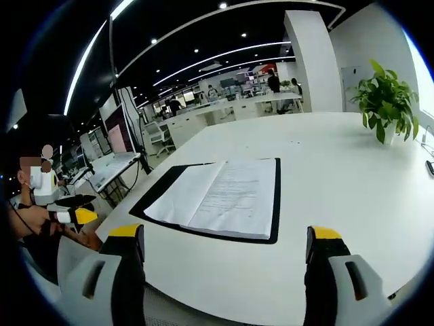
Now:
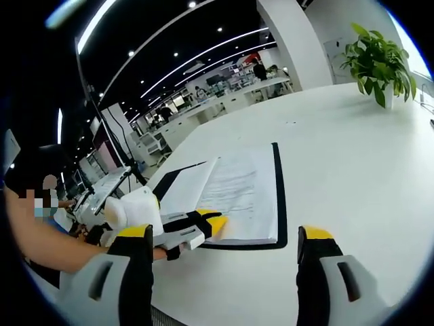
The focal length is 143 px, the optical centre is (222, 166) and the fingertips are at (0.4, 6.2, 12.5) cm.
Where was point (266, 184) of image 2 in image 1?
[266, 192]
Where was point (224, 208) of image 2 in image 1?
[228, 204]
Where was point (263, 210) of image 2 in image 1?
[261, 212]
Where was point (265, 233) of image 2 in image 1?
[261, 230]
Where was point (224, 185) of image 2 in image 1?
[229, 186]
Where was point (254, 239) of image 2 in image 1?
[252, 233]
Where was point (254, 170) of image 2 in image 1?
[257, 178]
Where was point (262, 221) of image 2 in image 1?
[260, 220]
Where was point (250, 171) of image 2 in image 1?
[254, 179]
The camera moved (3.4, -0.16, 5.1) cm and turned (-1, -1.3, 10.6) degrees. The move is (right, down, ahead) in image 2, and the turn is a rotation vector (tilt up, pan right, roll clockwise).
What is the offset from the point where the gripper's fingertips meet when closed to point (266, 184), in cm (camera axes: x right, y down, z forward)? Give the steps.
Same point in image 1: (266, 192)
Lens distortion: small
Without the rotation = (266, 192) rotated by (1, 1.3, -10.6) degrees = (273, 181)
Parallax in x = 273 − 266 = 7 px, too small to triangulate
Depth by eye ≈ 28.3 cm
Right of the camera ≈ 8.9 cm
Down from the camera ≈ 3.7 cm
From the fingertips = (right, down, depth) − fingertips = (8.9, 3.7, 28.3) − (0.4, 6.2, 12.5) = (8.5, -2.5, 15.8) cm
Would closing now pinch that exact spot? no
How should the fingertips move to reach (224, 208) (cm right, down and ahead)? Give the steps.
Same point in image 1: (228, 204)
Lens distortion: small
Without the rotation = (228, 204) rotated by (1, 1.3, -10.6) degrees = (238, 199)
Parallax in x = 238 − 224 = 14 px
Pixels from centre = 238 − 222 = 16 px
Depth = (focal length × move right − pixels from centre × move ahead) / parallax = (143 × 3.4 − 16 × 5.1) / 14 = (486.2 − 81.6) / 14 = 404.6 / 14 = 28.9 cm
Right of the camera ≈ 0.4 cm
Down from the camera ≈ 8.7 cm
From the fingertips = (right, down, depth) − fingertips = (0.4, 8.7, 28.9) − (0.4, 6.2, 12.5) = (0.0, 2.5, 16.4) cm
Would closing now pinch that exact spot? no
